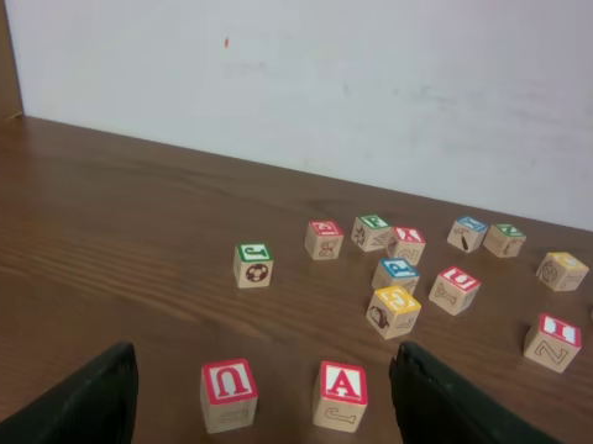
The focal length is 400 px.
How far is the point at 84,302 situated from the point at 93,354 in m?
0.057

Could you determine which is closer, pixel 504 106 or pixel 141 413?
pixel 141 413

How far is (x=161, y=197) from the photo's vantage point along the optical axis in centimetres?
49.1

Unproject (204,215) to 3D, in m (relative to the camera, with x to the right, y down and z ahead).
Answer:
(-0.111, -0.008, 0.473)

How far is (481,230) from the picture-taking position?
49.0cm

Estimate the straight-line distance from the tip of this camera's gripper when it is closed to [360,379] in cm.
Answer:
19.5

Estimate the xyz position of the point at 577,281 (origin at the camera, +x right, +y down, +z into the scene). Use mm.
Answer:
(303, 65, 457)

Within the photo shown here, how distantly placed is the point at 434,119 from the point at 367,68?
4.57 inches

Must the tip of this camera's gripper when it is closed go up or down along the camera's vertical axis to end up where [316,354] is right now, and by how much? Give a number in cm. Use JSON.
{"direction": "down", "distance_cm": 7.2}

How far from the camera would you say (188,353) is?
29.8 centimetres

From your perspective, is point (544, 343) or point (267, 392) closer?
point (267, 392)

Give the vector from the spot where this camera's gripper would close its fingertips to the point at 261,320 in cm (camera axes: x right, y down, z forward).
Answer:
(-2.1, 5.0, 24.6)

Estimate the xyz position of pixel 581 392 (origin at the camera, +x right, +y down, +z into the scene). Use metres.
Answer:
(0.226, 0.137, 0.338)

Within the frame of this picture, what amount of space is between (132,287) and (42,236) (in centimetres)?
12.6

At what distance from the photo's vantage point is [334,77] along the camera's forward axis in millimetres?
562

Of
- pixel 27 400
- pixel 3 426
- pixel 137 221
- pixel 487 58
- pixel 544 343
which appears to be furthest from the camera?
pixel 487 58

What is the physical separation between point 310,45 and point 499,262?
36.7 centimetres

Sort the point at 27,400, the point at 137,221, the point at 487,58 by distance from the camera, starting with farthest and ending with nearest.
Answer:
the point at 487,58 → the point at 137,221 → the point at 27,400

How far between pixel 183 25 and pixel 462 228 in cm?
46.5

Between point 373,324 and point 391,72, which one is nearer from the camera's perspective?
point 373,324

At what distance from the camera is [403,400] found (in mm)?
86

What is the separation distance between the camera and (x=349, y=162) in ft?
2.030

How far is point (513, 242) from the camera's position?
0.492m

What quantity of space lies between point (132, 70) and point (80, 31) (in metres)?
0.097

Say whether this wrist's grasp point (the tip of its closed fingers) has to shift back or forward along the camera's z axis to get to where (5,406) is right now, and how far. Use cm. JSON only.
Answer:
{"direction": "forward", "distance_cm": 14.0}

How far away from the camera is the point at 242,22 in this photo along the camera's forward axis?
545mm

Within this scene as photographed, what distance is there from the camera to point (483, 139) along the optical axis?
0.575 meters
